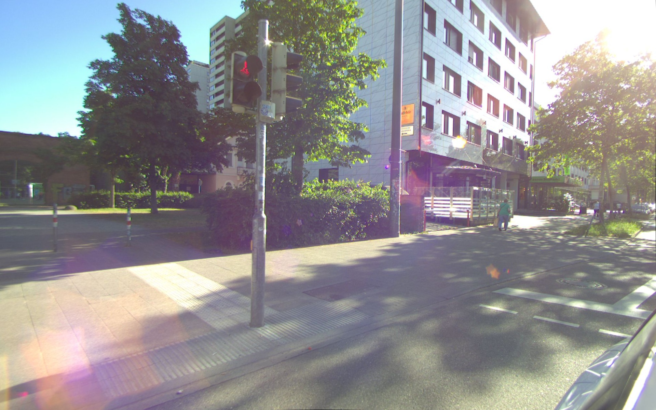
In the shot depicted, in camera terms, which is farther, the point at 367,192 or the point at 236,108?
the point at 367,192

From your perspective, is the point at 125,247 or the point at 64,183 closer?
the point at 125,247

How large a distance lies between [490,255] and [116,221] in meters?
13.8

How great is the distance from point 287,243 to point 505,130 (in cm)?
2942

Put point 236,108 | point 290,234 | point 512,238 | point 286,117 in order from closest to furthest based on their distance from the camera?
point 236,108
point 286,117
point 290,234
point 512,238

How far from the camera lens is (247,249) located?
8.63 m

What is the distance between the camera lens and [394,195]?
1271cm

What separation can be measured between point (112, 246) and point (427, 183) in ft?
69.1

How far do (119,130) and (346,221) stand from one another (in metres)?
11.9

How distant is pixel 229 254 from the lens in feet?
25.9

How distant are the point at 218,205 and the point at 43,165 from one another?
3204 centimetres

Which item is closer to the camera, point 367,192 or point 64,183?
point 367,192

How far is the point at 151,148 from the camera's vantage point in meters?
16.7

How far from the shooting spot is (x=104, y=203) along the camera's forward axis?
2744cm

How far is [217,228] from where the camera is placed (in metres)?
9.37

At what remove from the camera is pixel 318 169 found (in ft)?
88.8

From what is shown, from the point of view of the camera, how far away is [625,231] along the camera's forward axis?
16.1 metres

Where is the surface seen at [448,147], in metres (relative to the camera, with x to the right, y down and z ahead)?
(8.77, -3.62, 23.80)

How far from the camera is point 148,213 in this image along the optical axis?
725 inches

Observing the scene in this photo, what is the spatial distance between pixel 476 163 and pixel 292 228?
781 inches

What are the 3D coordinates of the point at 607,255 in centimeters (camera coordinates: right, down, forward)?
(814, 150, 972)

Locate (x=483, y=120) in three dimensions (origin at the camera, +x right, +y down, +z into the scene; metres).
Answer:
(13.23, -6.45, 28.06)

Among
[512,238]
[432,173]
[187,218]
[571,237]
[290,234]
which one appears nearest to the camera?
[290,234]
